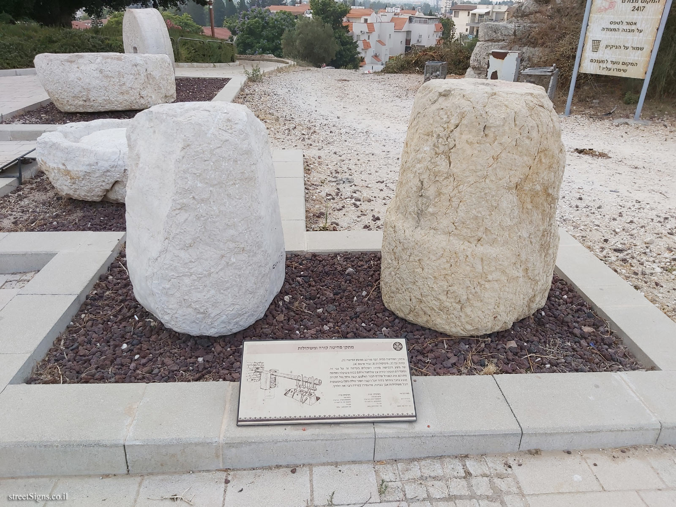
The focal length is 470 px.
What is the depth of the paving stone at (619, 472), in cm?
228.3
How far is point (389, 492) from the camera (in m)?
2.176
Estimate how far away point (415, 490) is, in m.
2.189
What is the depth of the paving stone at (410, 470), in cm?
228.9
